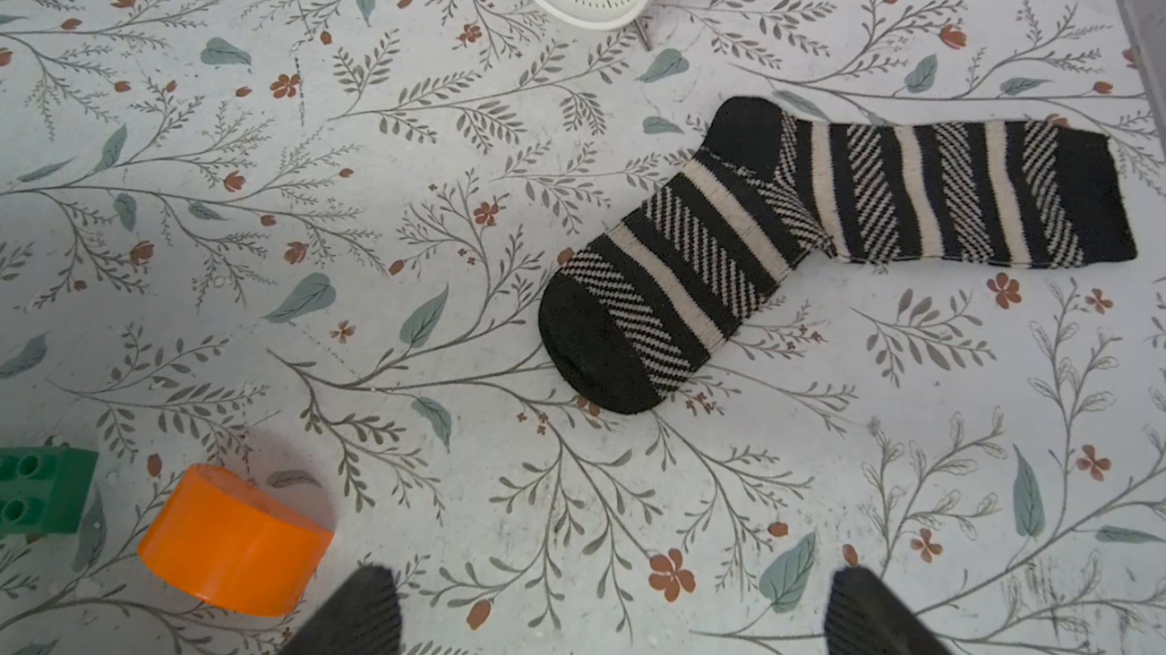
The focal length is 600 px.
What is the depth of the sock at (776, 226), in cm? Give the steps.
Physical size ≈ 29.9 cm
Edge pixels: (542, 300), (1082, 131)
Size in pixels = √((1082 - 542)² + (300 - 131)²) = 566 px
Depth = focal length · physical size / size in pixels = 600 · 29.9 / 566 = 31.7 cm
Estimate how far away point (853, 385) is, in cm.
28.3
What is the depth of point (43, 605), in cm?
24.7
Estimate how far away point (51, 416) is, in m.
0.275
